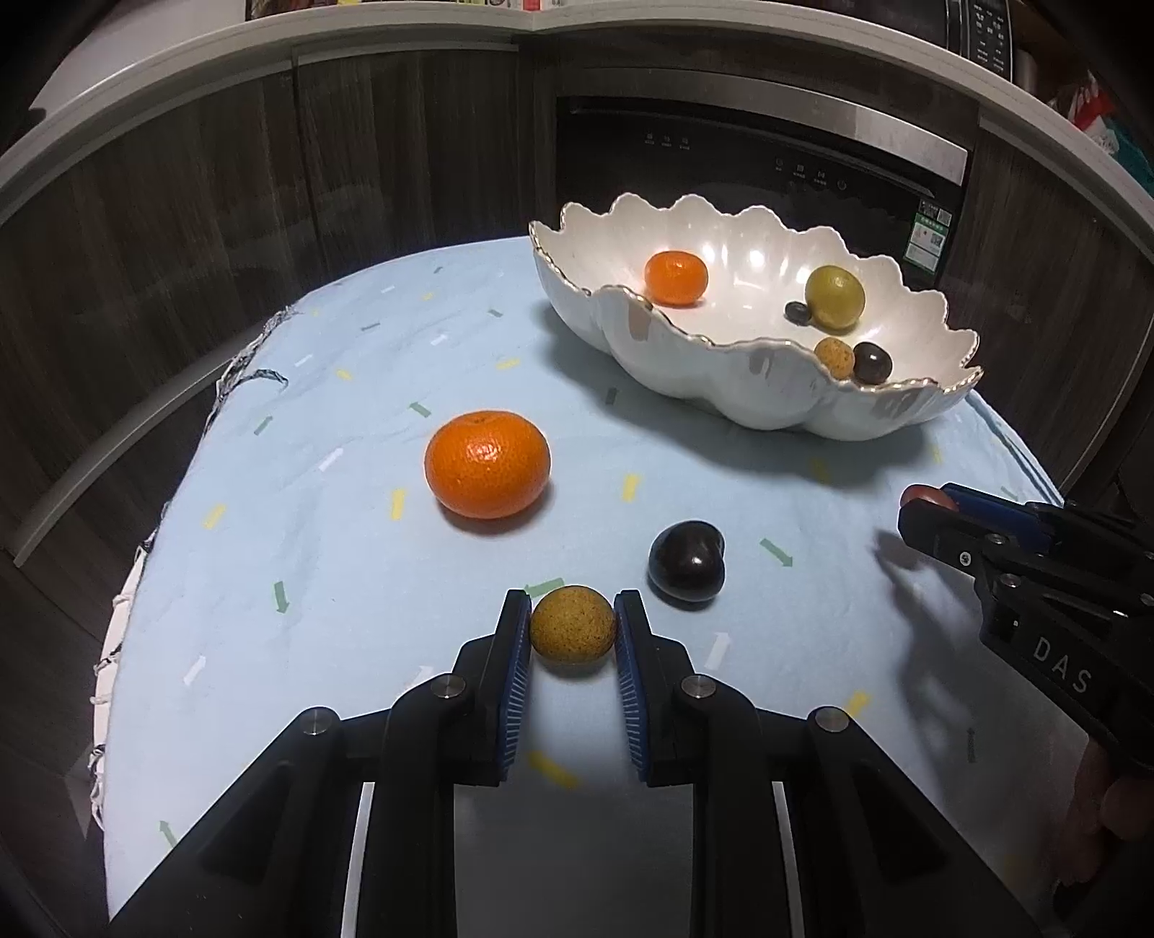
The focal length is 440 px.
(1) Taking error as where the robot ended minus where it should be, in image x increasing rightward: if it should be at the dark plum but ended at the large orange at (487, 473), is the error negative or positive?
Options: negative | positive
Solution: negative
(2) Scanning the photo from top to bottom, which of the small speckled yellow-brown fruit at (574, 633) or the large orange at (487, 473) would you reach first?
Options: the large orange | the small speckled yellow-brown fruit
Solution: the large orange
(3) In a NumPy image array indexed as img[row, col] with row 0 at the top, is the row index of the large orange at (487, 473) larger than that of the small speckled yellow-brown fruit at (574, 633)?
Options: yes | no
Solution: no
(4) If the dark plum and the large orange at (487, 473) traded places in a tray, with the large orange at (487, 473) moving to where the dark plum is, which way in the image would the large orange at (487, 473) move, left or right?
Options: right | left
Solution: right
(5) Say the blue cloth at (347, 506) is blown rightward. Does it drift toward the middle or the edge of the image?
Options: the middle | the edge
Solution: the middle
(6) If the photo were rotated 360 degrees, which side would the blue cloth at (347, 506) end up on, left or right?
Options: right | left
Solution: left
